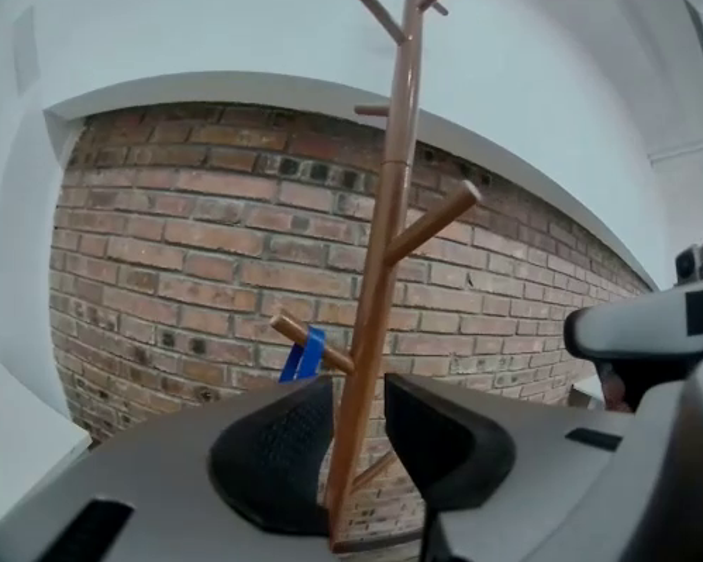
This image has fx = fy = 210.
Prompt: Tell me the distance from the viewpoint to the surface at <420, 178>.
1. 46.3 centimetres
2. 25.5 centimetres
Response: 1

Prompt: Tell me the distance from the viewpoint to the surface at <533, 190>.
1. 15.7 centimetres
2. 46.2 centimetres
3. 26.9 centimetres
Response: 2

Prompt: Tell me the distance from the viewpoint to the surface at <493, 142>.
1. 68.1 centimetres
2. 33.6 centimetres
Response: 2

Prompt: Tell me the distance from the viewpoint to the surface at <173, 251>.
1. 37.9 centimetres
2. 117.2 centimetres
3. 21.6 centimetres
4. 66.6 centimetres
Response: 1

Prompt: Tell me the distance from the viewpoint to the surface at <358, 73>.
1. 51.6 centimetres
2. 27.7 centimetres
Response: 2

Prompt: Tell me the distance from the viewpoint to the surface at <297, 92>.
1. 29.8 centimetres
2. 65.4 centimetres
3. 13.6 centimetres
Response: 1

